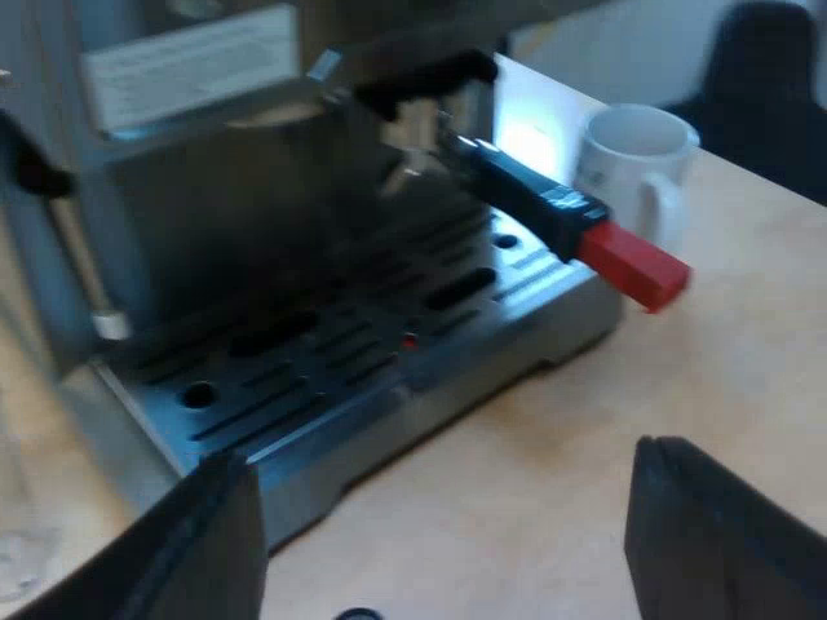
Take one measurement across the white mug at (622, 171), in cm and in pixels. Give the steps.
Physical span ≈ 7.6 cm
Opposite edges: (577, 162), (684, 184)
Apparent span = √((684 − 577)² + (184 − 162)²) = 109 px
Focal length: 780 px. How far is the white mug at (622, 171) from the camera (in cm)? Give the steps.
Distance = focal length × physical span ÷ apparent span = 780 × 7.6 ÷ 109 = 54.4 cm
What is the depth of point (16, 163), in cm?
34.0
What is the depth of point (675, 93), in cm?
137.0
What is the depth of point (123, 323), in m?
0.397
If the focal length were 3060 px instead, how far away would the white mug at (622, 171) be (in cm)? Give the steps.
Distance = focal length × physical span ÷ apparent span = 3060 × 7.6 ÷ 109 = 213.4 cm
